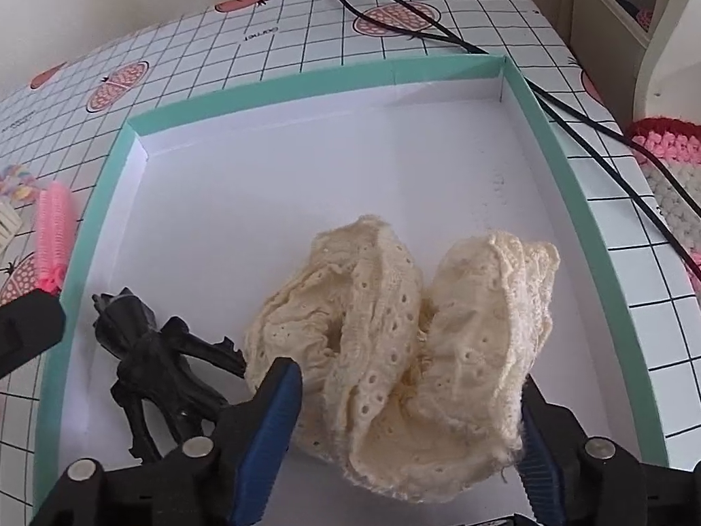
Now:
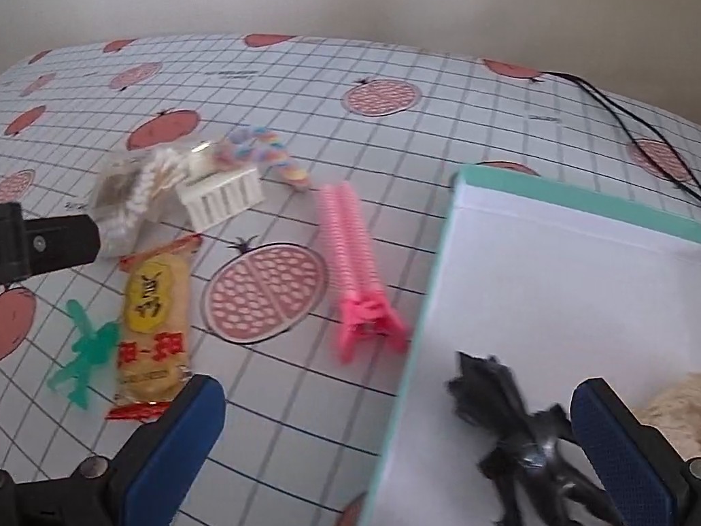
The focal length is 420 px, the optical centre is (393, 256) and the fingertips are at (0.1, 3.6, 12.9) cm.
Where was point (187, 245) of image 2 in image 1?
out of view
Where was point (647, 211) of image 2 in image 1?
[337, 73]
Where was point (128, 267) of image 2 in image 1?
out of view
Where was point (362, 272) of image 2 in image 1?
[52, 253]
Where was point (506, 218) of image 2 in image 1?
[186, 150]
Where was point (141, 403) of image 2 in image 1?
out of view
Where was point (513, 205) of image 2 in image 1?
[195, 133]
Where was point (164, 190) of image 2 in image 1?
out of view
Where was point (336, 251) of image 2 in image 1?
[38, 245]
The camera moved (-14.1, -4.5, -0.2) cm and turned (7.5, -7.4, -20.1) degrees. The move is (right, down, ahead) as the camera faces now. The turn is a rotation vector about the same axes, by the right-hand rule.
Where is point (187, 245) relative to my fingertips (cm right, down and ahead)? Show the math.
Same point in image 1: out of view, so can't triangulate
Depth by eye ≈ 21.4 cm
Right of the camera ≈ -11.5 cm
Down from the camera ≈ -0.6 cm
Offset = (right, down, depth) - fingertips = (-11.5, -0.6, 21.4) - (0.1, 3.6, 12.9) = (-11.6, -4.2, 8.5) cm
If I closed now, would that point be between the fingertips? no
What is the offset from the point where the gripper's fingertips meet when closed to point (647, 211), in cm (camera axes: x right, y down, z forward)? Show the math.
Same point in image 1: (337, 73)
Lens distortion: too large to triangulate
Depth by eye ≈ 22.9 cm
Right of the camera ≈ 16.0 cm
Down from the camera ≈ -2.8 cm
Offset = (right, down, depth) - fingertips = (16.0, -2.8, 22.9) - (0.1, 3.6, 12.9) = (15.9, -6.4, 10.0) cm
If I closed now, would that point be between the fingertips? no
